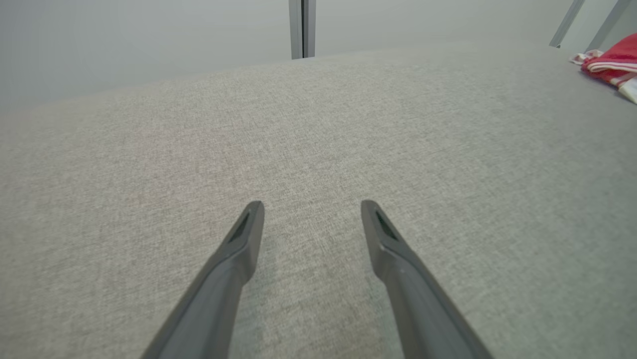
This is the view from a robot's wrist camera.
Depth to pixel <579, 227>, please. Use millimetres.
131 mm.

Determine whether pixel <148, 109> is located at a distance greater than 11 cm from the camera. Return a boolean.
True

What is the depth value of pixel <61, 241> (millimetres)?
116 mm.

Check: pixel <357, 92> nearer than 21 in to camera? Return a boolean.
True

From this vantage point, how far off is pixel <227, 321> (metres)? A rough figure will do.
0.07 m.

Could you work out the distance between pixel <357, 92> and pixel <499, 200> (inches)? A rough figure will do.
6 in.

